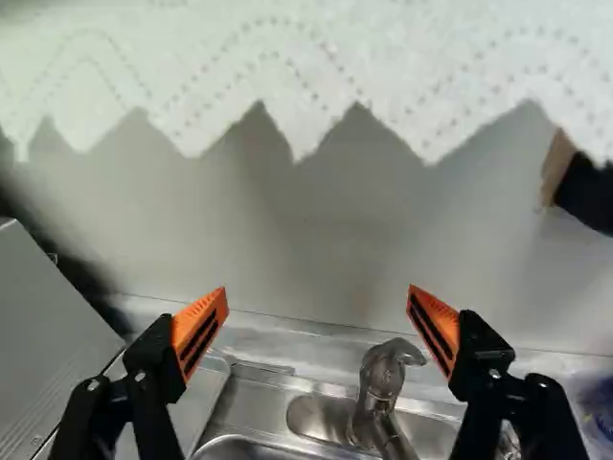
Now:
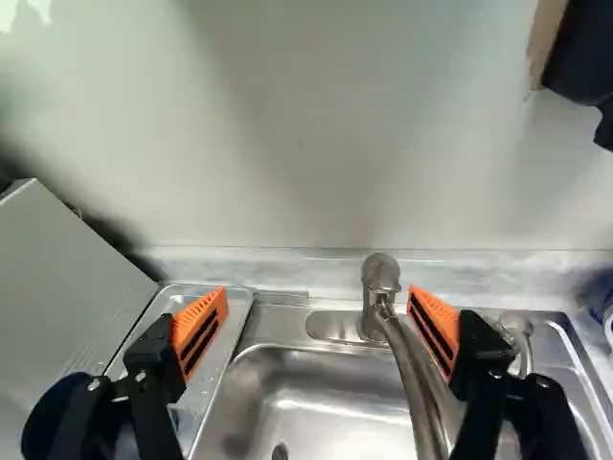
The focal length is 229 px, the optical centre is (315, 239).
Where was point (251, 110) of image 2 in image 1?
[260, 186]
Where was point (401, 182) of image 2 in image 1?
[406, 270]
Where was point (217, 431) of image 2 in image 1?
out of view
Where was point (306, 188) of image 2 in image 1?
[306, 263]
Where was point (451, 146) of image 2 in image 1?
[460, 244]
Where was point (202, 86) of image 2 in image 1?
[214, 158]
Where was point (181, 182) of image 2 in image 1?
[173, 239]
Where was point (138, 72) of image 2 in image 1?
[149, 135]
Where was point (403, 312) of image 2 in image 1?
[399, 408]
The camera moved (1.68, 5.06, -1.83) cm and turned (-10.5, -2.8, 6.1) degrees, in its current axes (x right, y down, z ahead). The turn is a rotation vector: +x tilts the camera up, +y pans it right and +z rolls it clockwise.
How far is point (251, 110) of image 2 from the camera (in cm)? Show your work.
Same point in image 1: (260, 186)
Lens distortion: small
With the camera's turn undone = (260, 186) rotated by (10.5, 2.8, -6.1) degrees = (261, 146)
Shift in y = 146 - 110 = 36 px
Pixels from centre = 146 - 239 = -93 px
Depth = (focal length · move down - pixels from centre · move ahead) / shift = (229 · 5.06 - (-93) · (-1.83)) / 36 = (1158.74 - 170.19) / 36 = 988.55 / 36 = 27.5 cm
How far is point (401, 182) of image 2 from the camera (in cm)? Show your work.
Same point in image 1: (406, 270)
Lens distortion: small
With the camera's turn undone = (406, 270) rotated by (10.5, 2.8, -6.1) degrees = (419, 218)
Shift in y = 218 - 182 = 36 px
Pixels from centre = 218 - 239 = -21 px
Depth = (focal length · move down - pixels from centre · move ahead) / shift = (229 · 5.06 - (-21) · (-1.83)) / 36 = (1158.74 - 38.43) / 36 = 1120.31 / 36 = 31.1 cm
